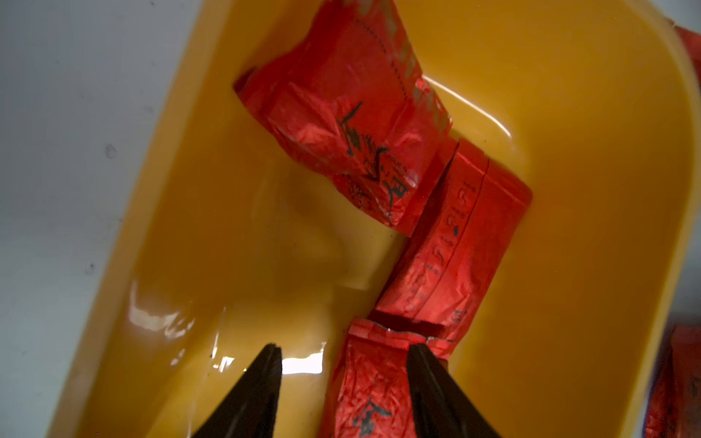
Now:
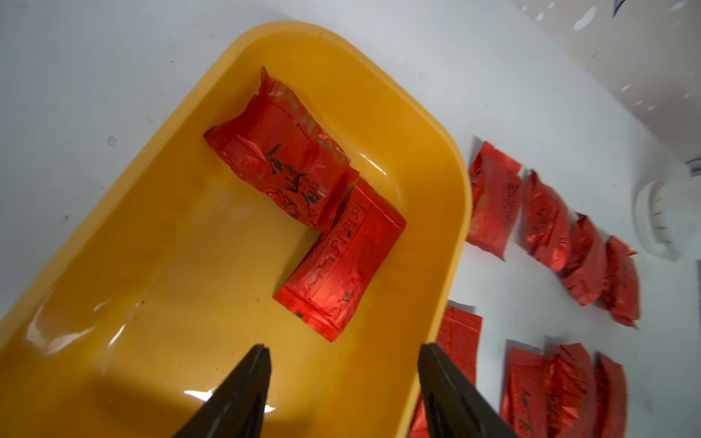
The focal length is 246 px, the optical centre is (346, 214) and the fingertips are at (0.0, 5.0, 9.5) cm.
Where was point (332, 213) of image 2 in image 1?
[419, 206]
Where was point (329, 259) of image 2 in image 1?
[431, 271]
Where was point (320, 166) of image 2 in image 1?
[412, 136]
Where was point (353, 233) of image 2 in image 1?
[462, 228]
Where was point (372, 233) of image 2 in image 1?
[487, 221]
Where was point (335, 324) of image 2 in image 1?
[444, 349]
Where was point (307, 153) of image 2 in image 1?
[395, 114]
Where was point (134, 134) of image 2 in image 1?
[136, 132]
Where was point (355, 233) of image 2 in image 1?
[464, 227]
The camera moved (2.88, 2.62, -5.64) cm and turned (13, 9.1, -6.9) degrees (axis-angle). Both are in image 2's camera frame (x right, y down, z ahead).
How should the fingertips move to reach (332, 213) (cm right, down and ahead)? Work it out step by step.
In image 1: (419, 206)
Lens distortion: small
Without the rotation = (419, 206) rotated by (-13, -9.1, 6.9) degrees = (376, 268)
Parallax in y = 268 − 213 = 55 px
Pixels from centre = 268 − 214 = 54 px
Depth = (focal length × move down − pixels from centre × move ahead) ÷ parallax = (246 × 2.62 − 54 × (-5.64)) ÷ 55 = (644.52 − (-304.56)) ÷ 55 = 949.08 ÷ 55 = 17.3 cm
Right of the camera = (x − centre x) × depth ÷ focal length = (332 − 346) × 17.3 ÷ 246 = -1.0 cm
Down from the camera = (y − centre y) × depth ÷ focal length = (213 − 214) × 17.3 ÷ 246 = -0.1 cm
Offset = (right, down, depth) − fingertips = (-1.0, -0.1, 17.3) − (0.0, 5.0, 9.5) = (-1.0, -5.1, 7.8) cm
Between the fingers? no
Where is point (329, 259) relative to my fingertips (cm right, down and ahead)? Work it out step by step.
In image 1: (431, 271)
Lens distortion: small
Without the rotation = (431, 271) rotated by (-13, -9.1, 6.9) degrees = (383, 339)
Parallax in y = 339 − 259 = 80 px
Pixels from centre = 339 − 214 = 125 px
Depth = (focal length × move down − pixels from centre × move ahead) ÷ parallax = (246 × 2.62 − 125 × (-5.64)) ÷ 80 = (644.52 − (-705)) ÷ 80 = 1349.52 ÷ 80 = 16.9 cm
Right of the camera ≈ -1.2 cm
Down from the camera ≈ 2.9 cm
Offset = (right, down, depth) − fingertips = (-1.2, 2.9, 16.9) − (0.0, 5.0, 9.5) = (-1.2, -2.1, 7.4) cm
Between the fingers? no
